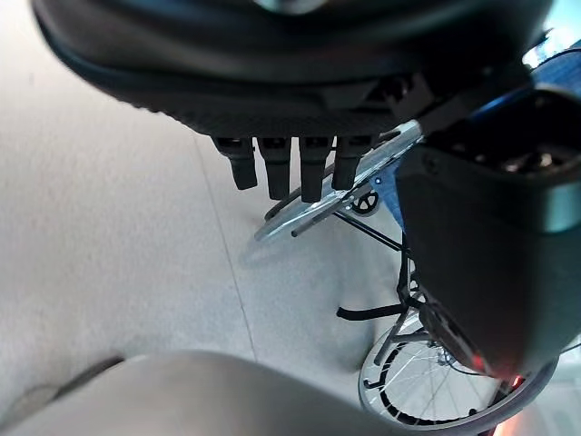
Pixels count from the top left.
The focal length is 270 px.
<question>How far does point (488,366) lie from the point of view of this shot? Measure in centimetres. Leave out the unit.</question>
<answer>7.1</answer>
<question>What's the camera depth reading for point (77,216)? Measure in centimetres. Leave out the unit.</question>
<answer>49.9</answer>
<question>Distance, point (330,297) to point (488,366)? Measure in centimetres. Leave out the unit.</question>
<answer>68.5</answer>
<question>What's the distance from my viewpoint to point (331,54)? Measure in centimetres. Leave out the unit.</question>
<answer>4.8</answer>
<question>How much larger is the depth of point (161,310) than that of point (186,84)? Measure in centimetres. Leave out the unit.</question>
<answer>47.7</answer>
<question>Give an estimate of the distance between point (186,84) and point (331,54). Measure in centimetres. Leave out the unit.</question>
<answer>2.8</answer>
